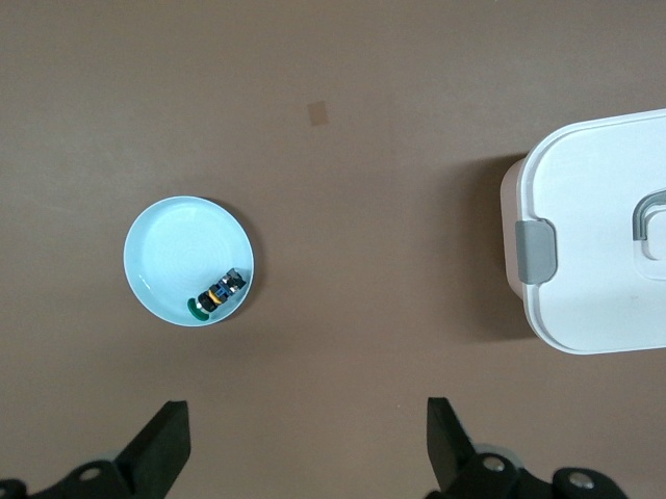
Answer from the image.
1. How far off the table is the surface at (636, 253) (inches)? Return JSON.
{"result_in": 5.9}
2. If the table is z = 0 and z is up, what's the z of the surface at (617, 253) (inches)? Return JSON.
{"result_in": 6.0}
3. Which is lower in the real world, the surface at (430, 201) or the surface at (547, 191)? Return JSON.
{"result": "surface at (430, 201)"}
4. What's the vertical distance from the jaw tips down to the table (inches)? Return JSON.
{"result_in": 15.9}
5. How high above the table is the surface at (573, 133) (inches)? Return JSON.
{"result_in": 5.9}
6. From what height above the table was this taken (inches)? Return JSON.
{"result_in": 21.9}
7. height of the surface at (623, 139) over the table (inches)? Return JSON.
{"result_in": 5.9}
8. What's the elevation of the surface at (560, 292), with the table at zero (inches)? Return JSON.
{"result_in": 6.0}
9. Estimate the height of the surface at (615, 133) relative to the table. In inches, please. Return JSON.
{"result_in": 5.9}
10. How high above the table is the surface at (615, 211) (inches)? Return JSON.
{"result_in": 5.9}
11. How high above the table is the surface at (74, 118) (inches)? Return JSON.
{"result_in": 0.0}
